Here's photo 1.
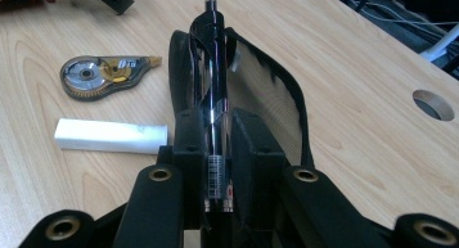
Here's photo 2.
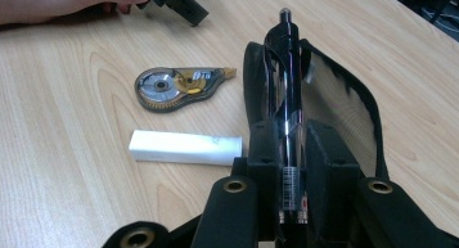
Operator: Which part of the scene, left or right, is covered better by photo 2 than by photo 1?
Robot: left
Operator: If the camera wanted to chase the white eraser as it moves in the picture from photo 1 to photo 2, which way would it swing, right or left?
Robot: right
